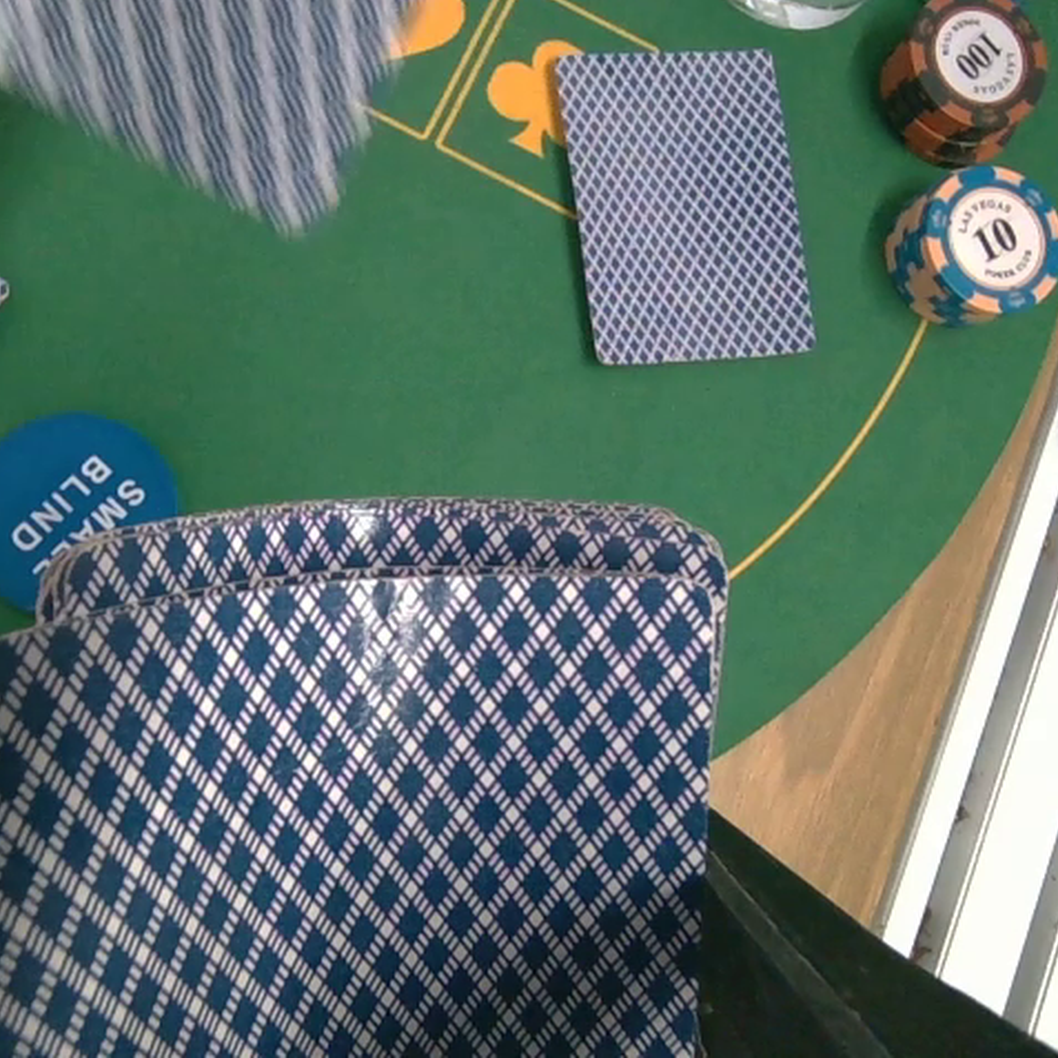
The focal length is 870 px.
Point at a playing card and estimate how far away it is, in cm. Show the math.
Position in the image: (677, 138)
Edge pixels: (665, 54), (706, 358)
Size in pixels = sqrt((706 - 665)^2 + (358 - 54)^2) = 307 px
Actual size ≈ 8.4 cm
Distance from the camera = focal length * actual size / size in pixels = 870 * 8.4 / 307 = 23.8 cm
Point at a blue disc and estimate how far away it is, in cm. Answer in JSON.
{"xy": [76, 475], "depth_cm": 20.2}
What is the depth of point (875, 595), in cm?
22.9
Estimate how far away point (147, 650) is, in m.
0.057
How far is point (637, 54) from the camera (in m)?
0.231
